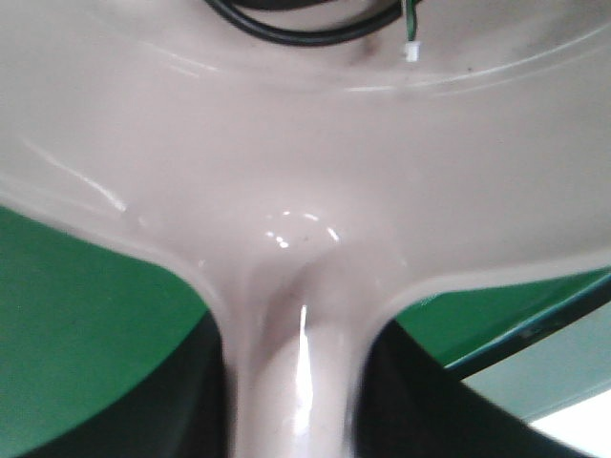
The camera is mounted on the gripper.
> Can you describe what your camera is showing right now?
I see a pale pinkish, glossy object that is wide at the top and narrows toward the bottom, with a dark cable-like item at the top and a green surface behind it.
> Is it the case that point (223, 415) is closer to the camera than point (458, 438)?
nope
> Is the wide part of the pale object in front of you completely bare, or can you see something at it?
It is not bare; something dark and cable-like is visible there.
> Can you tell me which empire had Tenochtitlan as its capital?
The Aztec Empire
> From where the camera stands, is the dustpan handle at (297, 364) or point (442, 429) closer? Tell me briefly.
The nearer one is point (442, 429).
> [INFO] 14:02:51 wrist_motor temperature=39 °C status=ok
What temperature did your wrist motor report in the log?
My wrist motor reported 39 °C.
> Using depth, how far is point (287, 217) from point (527, 76)? No need to be exact. Tell me briefly.
Somewhere around 3 inches.
